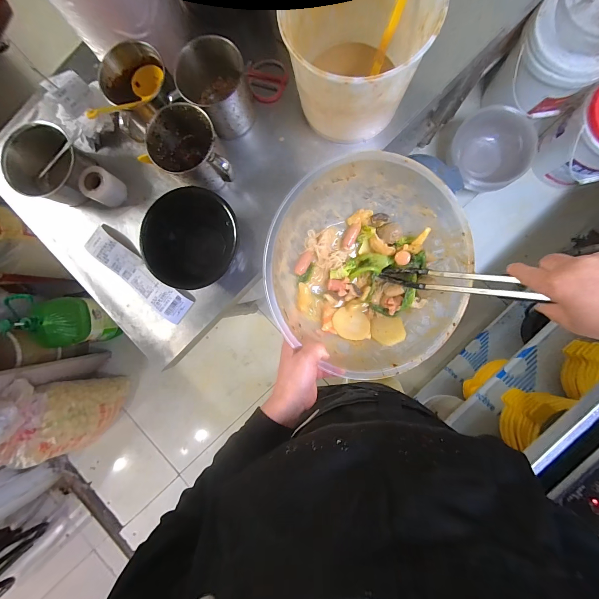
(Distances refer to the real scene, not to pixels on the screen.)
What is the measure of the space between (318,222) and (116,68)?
16.34 inches

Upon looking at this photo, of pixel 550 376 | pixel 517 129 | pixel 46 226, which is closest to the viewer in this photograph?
pixel 46 226

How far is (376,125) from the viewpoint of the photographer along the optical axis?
49.8cm

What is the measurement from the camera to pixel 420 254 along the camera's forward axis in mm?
444

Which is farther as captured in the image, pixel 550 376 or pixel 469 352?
pixel 469 352

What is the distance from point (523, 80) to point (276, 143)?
103.7cm

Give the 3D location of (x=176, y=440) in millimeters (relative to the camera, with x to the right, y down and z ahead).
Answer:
(-582, 666, 1372)

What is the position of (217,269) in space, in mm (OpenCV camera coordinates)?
(-156, -57, 552)

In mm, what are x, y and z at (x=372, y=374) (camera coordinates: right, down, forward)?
(101, 105, 406)

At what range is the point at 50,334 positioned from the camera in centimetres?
114.0

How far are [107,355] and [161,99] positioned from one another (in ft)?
4.212

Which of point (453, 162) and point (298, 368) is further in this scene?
point (453, 162)

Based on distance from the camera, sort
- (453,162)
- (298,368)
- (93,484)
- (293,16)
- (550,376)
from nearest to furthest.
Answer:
(298,368)
(293,16)
(550,376)
(453,162)
(93,484)

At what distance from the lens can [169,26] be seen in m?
0.505

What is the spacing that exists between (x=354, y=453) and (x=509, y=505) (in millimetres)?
114

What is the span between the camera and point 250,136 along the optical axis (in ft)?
1.862

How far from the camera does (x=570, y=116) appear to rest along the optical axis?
3.474 ft

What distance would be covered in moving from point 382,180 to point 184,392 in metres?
1.310

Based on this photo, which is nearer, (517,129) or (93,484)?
(517,129)

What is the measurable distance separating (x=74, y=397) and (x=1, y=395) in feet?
0.693

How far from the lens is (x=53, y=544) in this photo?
1.536 meters

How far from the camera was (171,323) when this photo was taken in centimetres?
56.5

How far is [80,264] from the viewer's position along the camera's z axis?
0.584 m
